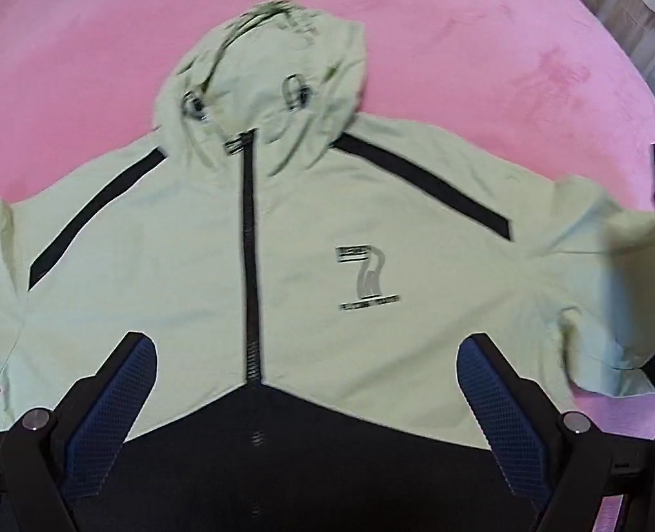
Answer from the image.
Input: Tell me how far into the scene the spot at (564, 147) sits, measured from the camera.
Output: 39.3 centimetres.
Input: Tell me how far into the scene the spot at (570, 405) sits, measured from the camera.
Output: 28.9 centimetres.
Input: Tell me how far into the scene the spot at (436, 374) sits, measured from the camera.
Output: 30.1 centimetres.
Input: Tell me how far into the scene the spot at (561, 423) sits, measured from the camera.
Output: 7.1 centimetres.
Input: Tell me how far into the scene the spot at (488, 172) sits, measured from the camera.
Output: 37.3 centimetres.
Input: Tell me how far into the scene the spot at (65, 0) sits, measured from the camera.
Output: 57.3 centimetres.
